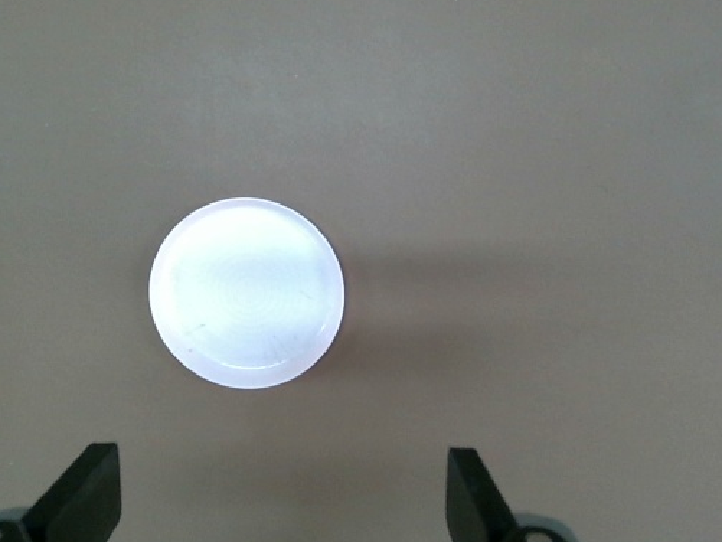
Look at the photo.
Operator: Need the left-right offset of the white plate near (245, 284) wrt the fingertips. No need to be exact.
Robot: 6 cm left
Operator: How far forward is the white plate, measured from the fingertips along where the gripper points? No need to be exact.
Robot: 38 cm
